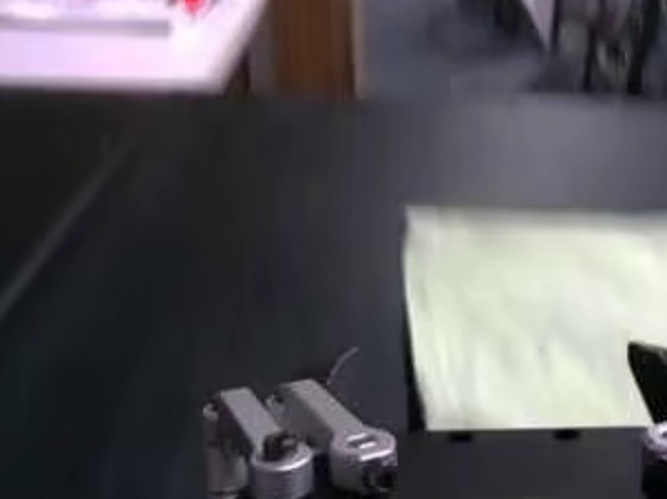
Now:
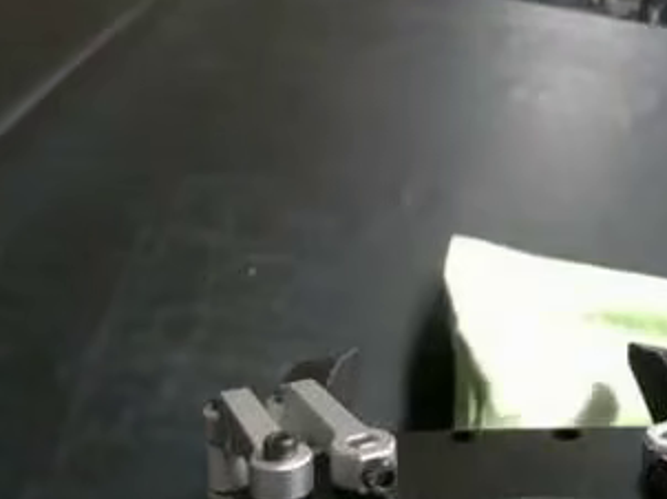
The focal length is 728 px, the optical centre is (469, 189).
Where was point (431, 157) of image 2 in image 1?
[374, 267]
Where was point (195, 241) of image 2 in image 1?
[181, 376]
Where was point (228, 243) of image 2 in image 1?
[209, 374]
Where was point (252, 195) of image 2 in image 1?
[225, 326]
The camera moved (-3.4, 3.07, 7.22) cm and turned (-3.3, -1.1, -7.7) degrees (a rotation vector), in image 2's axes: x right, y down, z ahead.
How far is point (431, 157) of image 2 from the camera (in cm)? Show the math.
Same point in image 1: (374, 267)
Lens distortion: small
With the camera's turn undone = (374, 267) rotated by (3.3, 1.1, 7.7) degrees = (382, 212)
Parallax in y = 212 − 157 = 55 px
Pixels from centre = 212 − 189 = 23 px
Depth = (focal length × move down − pixels from centre × move ahead) / parallax = (728 × 3.07 − 23 × 7.22) / 55 = (2234.96 − 166.06) / 55 = 2068.9 / 55 = 37.6 cm
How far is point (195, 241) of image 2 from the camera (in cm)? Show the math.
Same point in image 1: (181, 376)
Lens distortion: small
With the camera's turn undone = (181, 376) rotated by (3.3, 1.1, 7.7) degrees = (181, 292)
Parallax in y = 292 − 241 = 51 px
Pixels from centre = 292 − 189 = 103 px
Depth = (focal length × move down − pixels from centre × move ahead) / parallax = (728 × 3.07 − 103 × 7.22) / 51 = (2234.96 − 743.66) / 51 = 1491.3 / 51 = 29.2 cm
